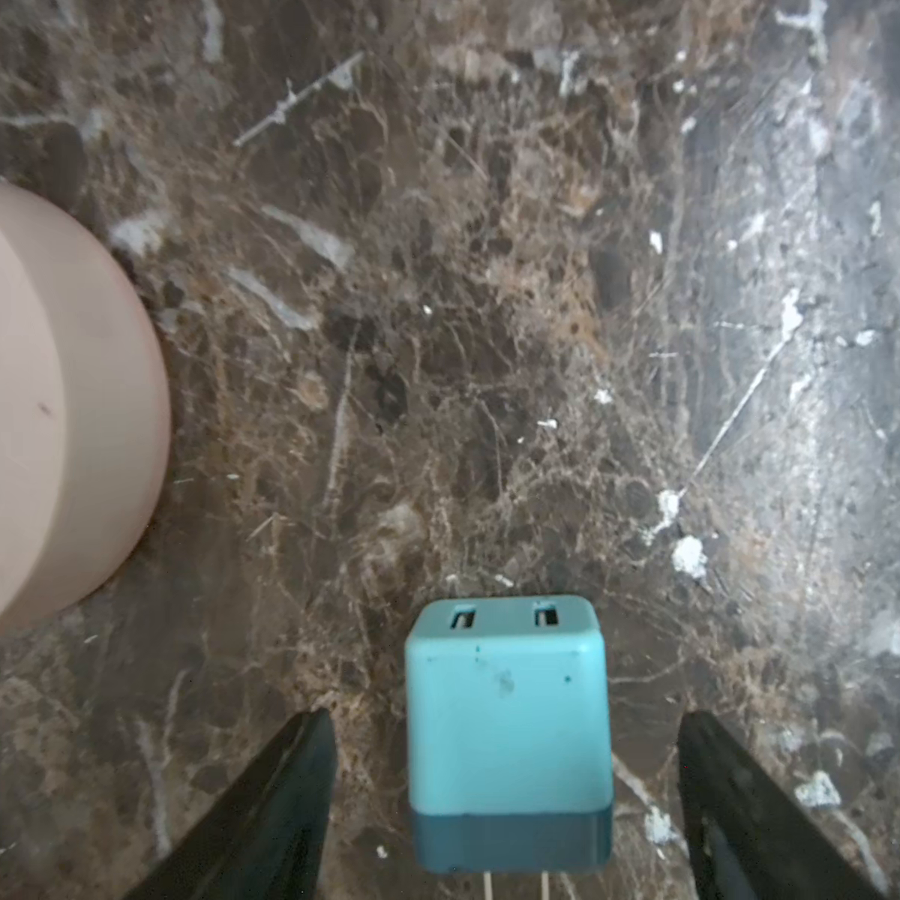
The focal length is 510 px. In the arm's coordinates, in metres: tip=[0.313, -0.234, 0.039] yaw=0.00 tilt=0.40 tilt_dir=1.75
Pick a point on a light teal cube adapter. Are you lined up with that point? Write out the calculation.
Light teal cube adapter: at (511, 766)
Going straight down, the gripper lands at: (504, 725)
Error right in the image: about 0.001 m
Error up in the image: about -0.007 m
Image right, in the arm's axes = (cos(yaw), sin(yaw)) = (cos(0.00), sin(0.00)) = (1.000, 0.000)
Image up, in the arm's axes = (-sin(yaw), cos(yaw)) = (0.000, 1.000)
Move = error right * image right + error up * image up = 0.001 * (1.000, 0.000) + (-0.007) * (0.000, 1.000) = (0.001, -0.007) m
Target = tip + move = (0.313, -0.234) + (0.001, -0.007) = (0.314, -0.241) m
Length of the move = sqrt(0.001^2 + (-0.007)^2) = 0.007 m
Lined up (within 0.02 m)? 0.007 < 0.02, so yes
